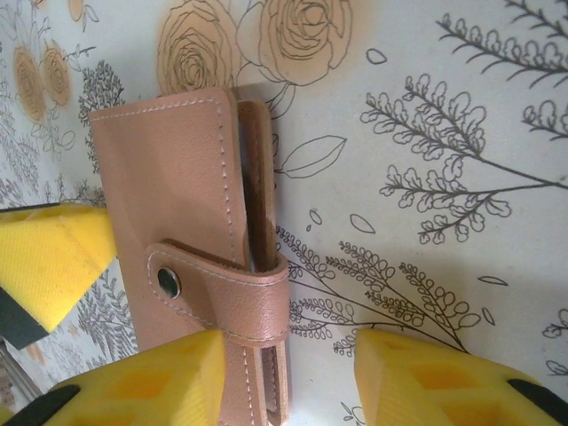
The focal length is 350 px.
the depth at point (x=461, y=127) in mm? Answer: 65
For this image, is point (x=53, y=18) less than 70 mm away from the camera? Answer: No.
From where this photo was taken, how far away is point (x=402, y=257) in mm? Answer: 79
